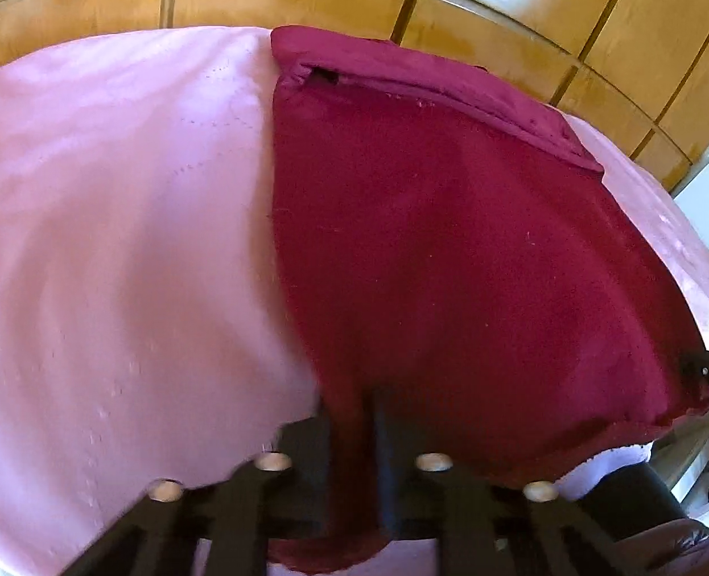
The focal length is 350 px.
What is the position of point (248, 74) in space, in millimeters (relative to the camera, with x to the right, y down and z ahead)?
(-101, -207, 282)

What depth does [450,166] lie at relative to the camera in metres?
0.228

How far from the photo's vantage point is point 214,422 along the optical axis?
11.5 centimetres

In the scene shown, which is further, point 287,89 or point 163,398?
point 287,89

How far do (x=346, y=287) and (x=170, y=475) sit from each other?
0.105 metres

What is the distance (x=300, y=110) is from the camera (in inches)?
9.42

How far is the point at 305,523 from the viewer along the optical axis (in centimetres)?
6.0

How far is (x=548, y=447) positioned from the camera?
0.422 feet

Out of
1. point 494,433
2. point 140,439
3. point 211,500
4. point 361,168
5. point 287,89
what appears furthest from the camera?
point 287,89

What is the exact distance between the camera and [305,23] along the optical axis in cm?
46.2

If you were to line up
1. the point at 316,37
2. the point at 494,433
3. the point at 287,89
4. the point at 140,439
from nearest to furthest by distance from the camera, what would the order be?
the point at 140,439
the point at 494,433
the point at 287,89
the point at 316,37

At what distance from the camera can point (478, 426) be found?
0.129 metres

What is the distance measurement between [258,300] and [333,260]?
3.8 cm

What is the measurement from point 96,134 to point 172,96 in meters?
0.075

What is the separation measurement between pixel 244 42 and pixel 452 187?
1.170 ft

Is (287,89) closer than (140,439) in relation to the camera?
No

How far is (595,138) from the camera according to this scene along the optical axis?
599 mm

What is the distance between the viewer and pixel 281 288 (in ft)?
0.500

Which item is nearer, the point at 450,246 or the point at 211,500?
the point at 211,500

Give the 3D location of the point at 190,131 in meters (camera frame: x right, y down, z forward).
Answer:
(-0.113, -0.112, 0.209)

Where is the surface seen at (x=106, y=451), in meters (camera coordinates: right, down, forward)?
(-0.092, 0.058, 0.094)

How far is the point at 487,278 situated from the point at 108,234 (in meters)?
0.196

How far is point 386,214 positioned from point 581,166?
338mm
